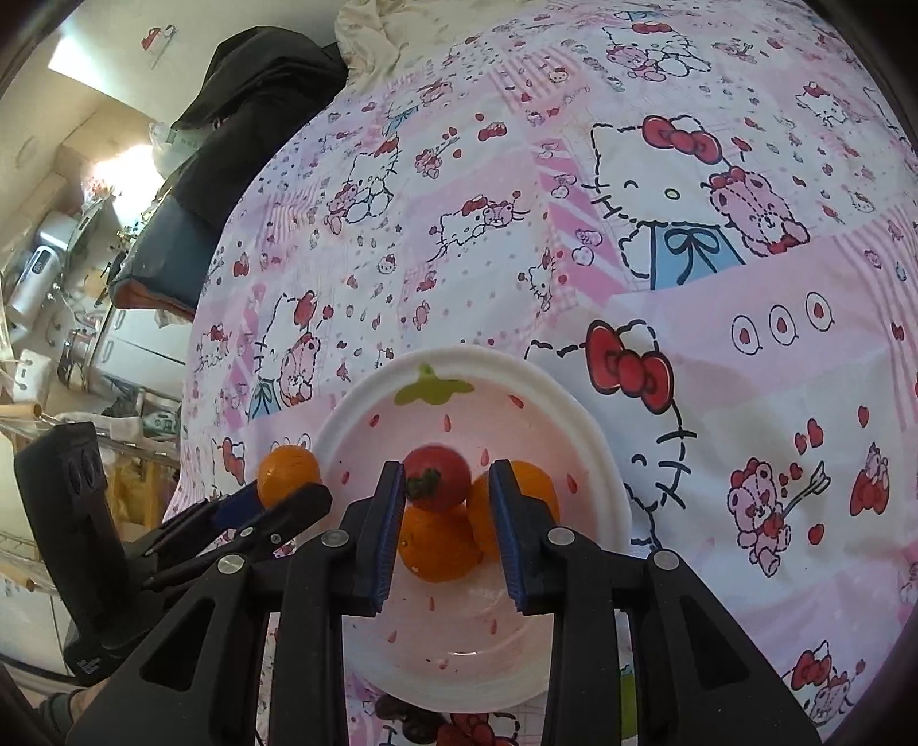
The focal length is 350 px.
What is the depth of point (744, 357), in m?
0.106
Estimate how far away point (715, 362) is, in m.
0.113
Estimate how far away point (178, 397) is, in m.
1.951
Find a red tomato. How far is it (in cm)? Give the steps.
Location: (438, 475)
Endpoints: (433, 445), (443, 512)
Apparent span = √((443 - 433)² + (512 - 445)²) = 68 px
Actual span ≈ 3.0 cm
Distance from the camera = focal length × actual span / apparent span = 350 × 3.0 / 68 = 15.4 cm
